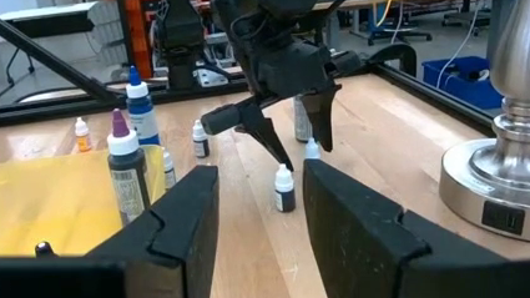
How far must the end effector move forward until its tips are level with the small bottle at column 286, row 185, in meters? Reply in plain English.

Ignoring sideways offset, the small bottle at column 286, row 185 is ahead of the fingertips along the approach axis by 0.245 m.

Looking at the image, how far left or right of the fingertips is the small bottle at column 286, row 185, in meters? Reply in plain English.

Measured left/right from the fingertips, the small bottle at column 286, row 185 sits 0.051 m right.

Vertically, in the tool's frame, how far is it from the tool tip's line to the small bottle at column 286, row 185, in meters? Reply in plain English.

From the hand camera's perspective, the small bottle at column 286, row 185 is offset from the gripper centerline by 0.155 m down.

